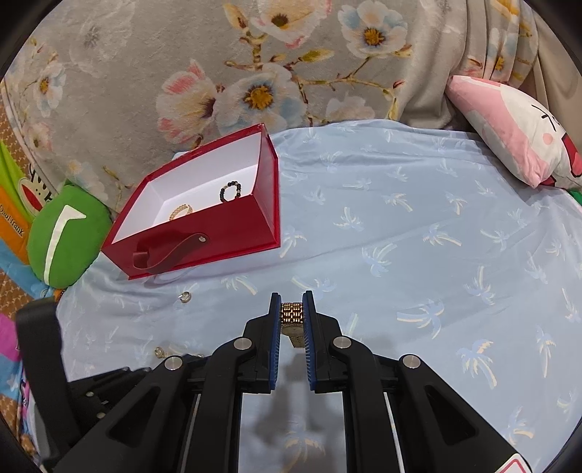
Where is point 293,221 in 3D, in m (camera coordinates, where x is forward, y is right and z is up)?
(0.345, 0.001, 0.036)

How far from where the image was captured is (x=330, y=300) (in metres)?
0.231

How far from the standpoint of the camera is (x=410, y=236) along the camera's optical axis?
26.1 cm

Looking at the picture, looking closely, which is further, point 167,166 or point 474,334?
point 167,166

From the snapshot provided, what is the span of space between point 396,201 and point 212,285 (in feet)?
0.965

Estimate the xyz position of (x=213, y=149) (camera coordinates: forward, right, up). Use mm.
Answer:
(434, -170, 204)

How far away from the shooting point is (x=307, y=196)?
381mm

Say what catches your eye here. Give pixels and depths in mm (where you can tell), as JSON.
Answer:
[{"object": "pink cartoon pillow", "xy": [509, 135]}, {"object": "pale blue palm-print bedsheet", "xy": [418, 237], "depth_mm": 256}, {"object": "black bead bracelet", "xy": [230, 192]}, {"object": "gold bead bracelet", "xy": [179, 210]}, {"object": "gold watch", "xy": [292, 314], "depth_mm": 117}, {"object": "strap handle", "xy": [177, 255], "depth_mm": 293}]

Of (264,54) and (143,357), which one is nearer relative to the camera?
(143,357)

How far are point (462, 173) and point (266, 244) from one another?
1.255 feet

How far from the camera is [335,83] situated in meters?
0.419

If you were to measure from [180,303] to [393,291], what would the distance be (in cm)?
27.1

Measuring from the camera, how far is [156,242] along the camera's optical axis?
295 mm

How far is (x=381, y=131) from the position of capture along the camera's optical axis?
440mm

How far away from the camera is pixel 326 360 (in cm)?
7.0

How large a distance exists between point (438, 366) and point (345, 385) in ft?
0.499

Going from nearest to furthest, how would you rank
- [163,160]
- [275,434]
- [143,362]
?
[275,434], [143,362], [163,160]

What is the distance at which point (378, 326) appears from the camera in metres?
0.194
